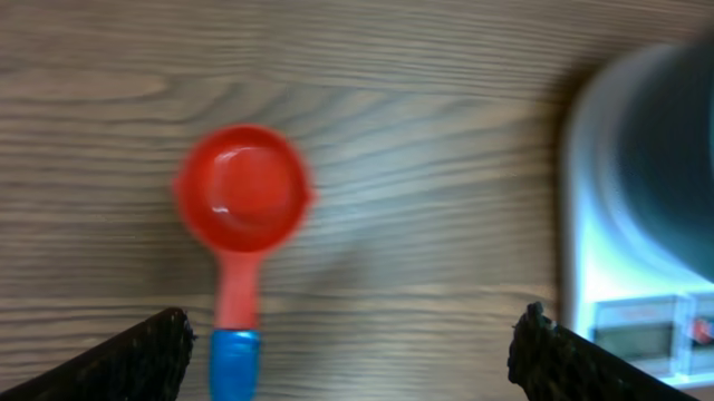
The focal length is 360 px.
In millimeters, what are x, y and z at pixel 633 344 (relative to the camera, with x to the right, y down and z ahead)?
(173, 90, 226)

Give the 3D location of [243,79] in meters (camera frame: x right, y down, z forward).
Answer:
(-0.066, -0.070, 0.207)

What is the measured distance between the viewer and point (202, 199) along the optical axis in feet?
0.606

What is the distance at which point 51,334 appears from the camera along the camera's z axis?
0.189m

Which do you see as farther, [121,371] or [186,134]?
[186,134]

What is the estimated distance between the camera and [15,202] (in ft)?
0.614

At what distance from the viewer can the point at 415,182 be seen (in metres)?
0.223

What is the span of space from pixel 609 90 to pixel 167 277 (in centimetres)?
27.9

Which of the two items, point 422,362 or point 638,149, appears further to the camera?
point 422,362

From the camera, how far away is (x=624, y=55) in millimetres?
249

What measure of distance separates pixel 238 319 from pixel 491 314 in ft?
0.504

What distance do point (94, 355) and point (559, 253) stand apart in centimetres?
25.0

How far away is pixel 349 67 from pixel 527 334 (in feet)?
0.577

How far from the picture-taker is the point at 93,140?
19.3 centimetres

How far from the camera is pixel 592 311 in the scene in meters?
0.218

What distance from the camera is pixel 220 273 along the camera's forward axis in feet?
0.666

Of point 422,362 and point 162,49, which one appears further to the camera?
point 422,362
